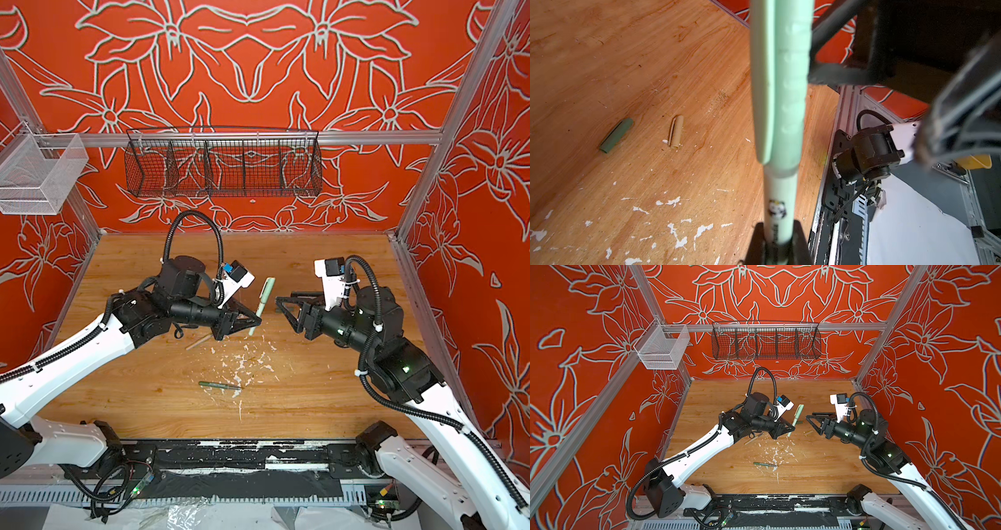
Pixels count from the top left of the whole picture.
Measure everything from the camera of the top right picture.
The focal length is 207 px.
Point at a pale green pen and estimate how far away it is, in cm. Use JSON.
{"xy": [777, 208], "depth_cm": 7.0}
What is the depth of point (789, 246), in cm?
8.2
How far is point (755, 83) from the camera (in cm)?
5.3
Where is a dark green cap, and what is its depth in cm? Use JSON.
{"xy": [616, 134], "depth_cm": 32.0}
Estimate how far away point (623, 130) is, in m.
0.327
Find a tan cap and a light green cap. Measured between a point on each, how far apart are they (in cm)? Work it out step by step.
Tan cap: pixel (676, 134), depth: about 35.7 cm
Light green cap: pixel (781, 65), depth: about 5.0 cm
Offset in the image plane: about 17.7 cm
Depth offset = 35.7 - 5.0 = 30.7 cm
Total distance = sqrt(offset in the image plane^2 + depth offset^2) = sqrt(17.7^2 + 30.7^2) = 35.4 cm
